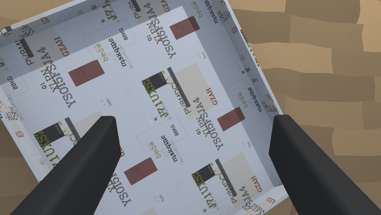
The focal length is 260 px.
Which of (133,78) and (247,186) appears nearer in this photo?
(133,78)

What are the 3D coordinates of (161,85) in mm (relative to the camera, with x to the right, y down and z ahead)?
(-29, -22, 249)

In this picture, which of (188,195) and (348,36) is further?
(348,36)

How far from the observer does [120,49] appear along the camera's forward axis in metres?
0.241

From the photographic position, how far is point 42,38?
0.740 ft

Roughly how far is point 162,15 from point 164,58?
0.137ft

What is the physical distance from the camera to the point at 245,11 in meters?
0.275

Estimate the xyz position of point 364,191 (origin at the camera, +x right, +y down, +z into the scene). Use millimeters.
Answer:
(207, 100, 304)

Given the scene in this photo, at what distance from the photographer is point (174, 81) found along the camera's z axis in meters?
0.252

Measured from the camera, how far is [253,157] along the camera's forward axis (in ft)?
0.883

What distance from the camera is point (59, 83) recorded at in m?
0.228

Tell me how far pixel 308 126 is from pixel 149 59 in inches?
7.56

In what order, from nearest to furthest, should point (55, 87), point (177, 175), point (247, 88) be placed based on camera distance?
point (55, 87) → point (177, 175) → point (247, 88)

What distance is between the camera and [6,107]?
207 mm

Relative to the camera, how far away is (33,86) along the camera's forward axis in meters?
0.223

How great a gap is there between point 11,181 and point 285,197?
250 mm

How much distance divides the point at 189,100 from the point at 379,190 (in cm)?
25.9
